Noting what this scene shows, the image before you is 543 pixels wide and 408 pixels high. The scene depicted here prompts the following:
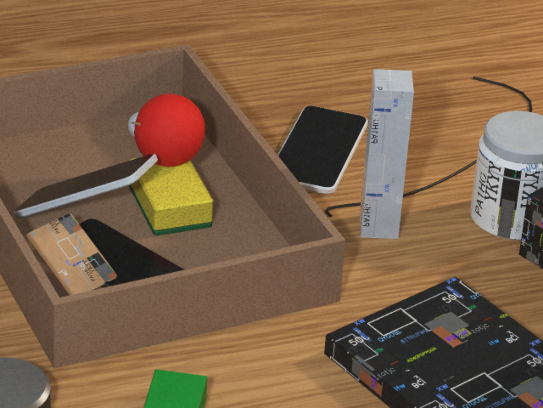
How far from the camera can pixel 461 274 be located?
212.8 centimetres

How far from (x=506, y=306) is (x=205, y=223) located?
323 millimetres

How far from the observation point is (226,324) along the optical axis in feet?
6.667

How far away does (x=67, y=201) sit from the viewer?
83.14 inches

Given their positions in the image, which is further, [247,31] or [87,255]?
[247,31]

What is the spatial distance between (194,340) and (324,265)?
14.7 cm

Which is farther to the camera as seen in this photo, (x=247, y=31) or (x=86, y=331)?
(x=247, y=31)

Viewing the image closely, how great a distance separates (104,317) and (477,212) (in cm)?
44.6

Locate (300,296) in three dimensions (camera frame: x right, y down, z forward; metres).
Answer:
(0.029, 0.090, 2.053)

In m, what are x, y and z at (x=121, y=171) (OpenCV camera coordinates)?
(-0.152, -0.033, 2.117)

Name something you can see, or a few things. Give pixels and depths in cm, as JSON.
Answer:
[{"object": "phone", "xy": [86, 185], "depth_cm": 212.0}, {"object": "sponge", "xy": [173, 199], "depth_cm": 214.6}]

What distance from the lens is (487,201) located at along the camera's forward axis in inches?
85.31

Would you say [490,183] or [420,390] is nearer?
[420,390]

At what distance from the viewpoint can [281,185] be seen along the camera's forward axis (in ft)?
7.017

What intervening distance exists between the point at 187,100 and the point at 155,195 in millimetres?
104

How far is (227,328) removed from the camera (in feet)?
6.674

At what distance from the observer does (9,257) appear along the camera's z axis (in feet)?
6.694

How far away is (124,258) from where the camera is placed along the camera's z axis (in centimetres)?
210.1
